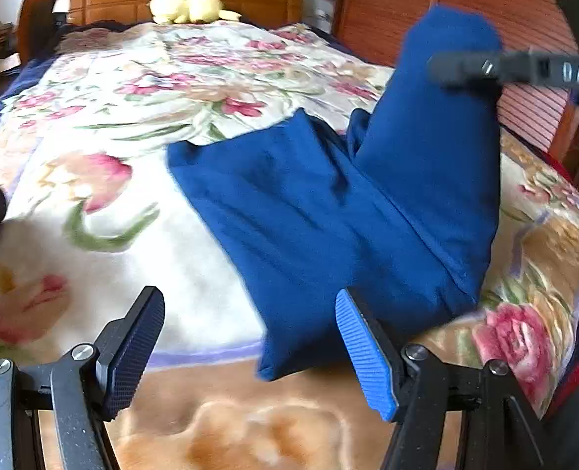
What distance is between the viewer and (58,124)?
1.334 ft

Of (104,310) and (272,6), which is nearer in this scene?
(104,310)

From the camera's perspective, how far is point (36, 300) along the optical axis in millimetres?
179

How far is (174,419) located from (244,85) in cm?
69.3

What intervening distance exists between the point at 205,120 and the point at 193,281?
0.335 meters

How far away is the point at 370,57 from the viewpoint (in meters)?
1.333

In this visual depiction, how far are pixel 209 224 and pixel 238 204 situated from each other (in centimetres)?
4.2

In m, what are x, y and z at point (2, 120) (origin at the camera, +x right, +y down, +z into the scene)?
(-0.600, -0.236, 0.394)

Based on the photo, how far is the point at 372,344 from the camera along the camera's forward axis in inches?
3.34

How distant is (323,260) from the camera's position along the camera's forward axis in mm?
237

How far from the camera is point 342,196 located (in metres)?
0.316

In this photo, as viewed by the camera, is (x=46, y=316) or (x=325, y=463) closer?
(x=325, y=463)

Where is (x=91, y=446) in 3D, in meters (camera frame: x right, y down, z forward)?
(-0.037, 0.044, 0.040)

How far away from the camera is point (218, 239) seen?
0.745 feet

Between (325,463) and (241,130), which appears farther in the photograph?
(241,130)

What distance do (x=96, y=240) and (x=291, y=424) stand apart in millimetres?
230

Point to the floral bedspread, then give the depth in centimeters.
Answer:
(119, 121), 43.1 centimeters

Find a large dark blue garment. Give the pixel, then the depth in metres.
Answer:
(307,220), 0.280 metres

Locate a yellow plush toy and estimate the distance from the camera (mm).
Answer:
[188,6], 1145 mm

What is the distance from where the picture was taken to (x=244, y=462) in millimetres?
127
